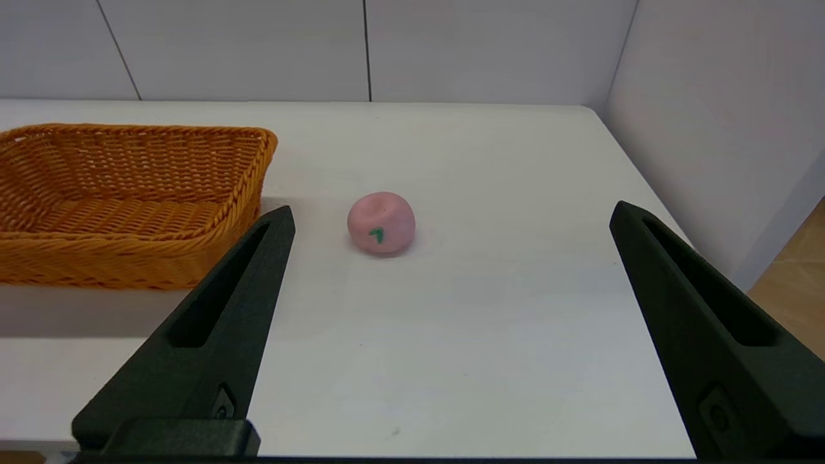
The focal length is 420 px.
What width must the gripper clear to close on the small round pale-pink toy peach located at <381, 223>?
about 5.9 centimetres
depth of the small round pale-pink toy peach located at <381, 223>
about 35.1 centimetres
